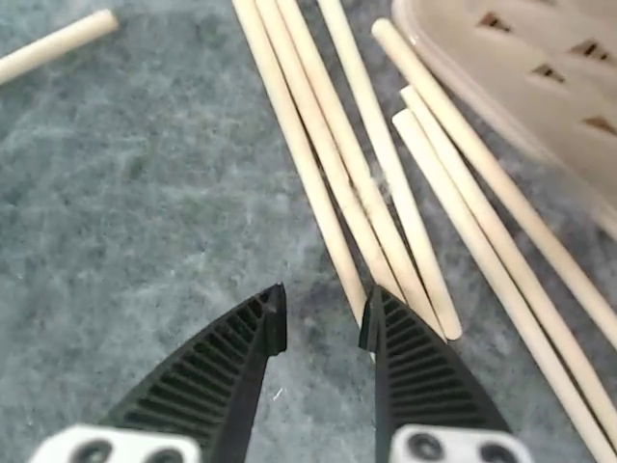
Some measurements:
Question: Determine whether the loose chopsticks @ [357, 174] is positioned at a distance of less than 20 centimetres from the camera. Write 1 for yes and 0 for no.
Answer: 1

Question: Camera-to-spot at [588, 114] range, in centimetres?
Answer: 9.0

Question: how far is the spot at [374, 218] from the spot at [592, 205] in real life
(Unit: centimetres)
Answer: 6.0

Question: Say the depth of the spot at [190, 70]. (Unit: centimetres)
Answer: 12.3

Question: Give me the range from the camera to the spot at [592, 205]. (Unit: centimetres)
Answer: 12.0

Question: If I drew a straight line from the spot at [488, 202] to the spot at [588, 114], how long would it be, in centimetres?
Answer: 3.7

